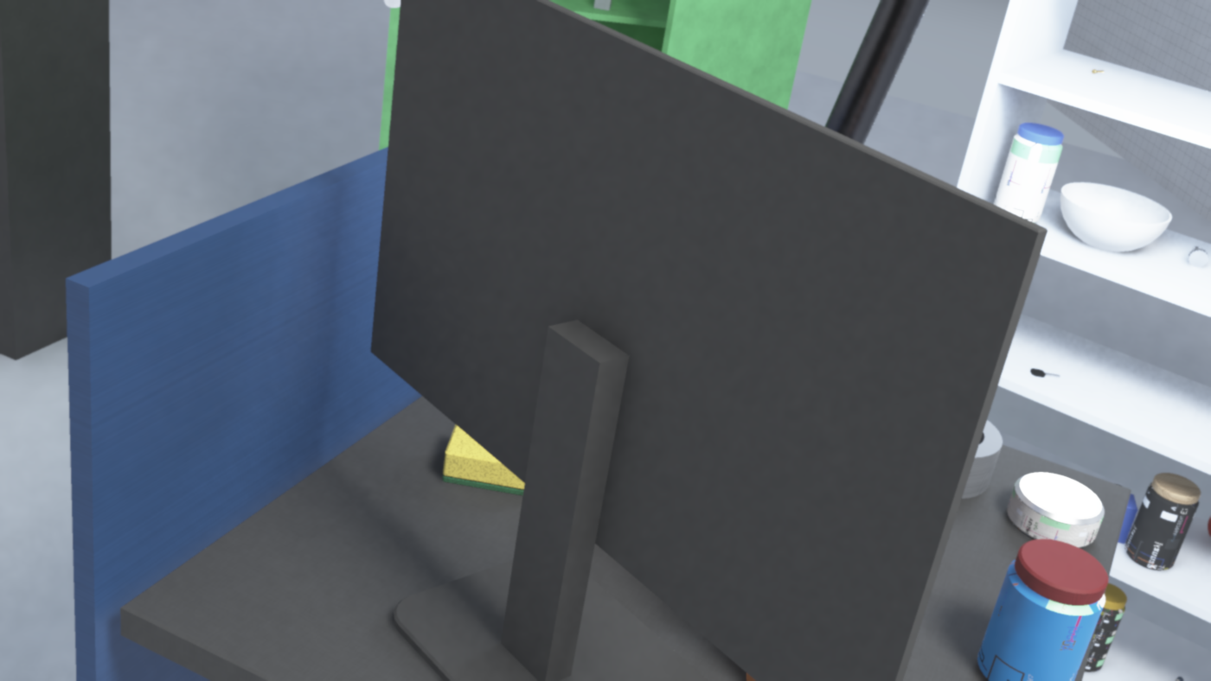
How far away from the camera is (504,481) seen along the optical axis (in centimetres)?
122.9

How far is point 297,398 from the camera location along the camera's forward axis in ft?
3.891

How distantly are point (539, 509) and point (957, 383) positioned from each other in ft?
1.184

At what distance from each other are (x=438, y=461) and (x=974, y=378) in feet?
2.209

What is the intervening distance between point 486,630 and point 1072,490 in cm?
61.3

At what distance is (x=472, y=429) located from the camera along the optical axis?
1.061m

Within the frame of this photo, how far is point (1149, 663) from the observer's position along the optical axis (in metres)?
2.426

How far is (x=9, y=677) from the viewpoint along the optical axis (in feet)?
6.555

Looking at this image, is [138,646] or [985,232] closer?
[985,232]

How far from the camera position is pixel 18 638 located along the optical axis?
207.3 centimetres

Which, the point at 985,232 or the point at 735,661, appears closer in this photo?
the point at 985,232

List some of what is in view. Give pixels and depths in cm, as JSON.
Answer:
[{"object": "jar", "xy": [1043, 614], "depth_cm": 104.4}]

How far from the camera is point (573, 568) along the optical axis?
96.0cm

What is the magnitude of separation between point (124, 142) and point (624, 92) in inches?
132.94

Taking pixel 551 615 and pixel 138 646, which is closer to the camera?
pixel 551 615

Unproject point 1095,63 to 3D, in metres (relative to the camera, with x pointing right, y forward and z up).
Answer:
(0.811, 2.275, 0.459)

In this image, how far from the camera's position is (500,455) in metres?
1.038

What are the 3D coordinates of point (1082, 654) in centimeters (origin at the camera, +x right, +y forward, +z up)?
(37.1, 107.0, -24.5)
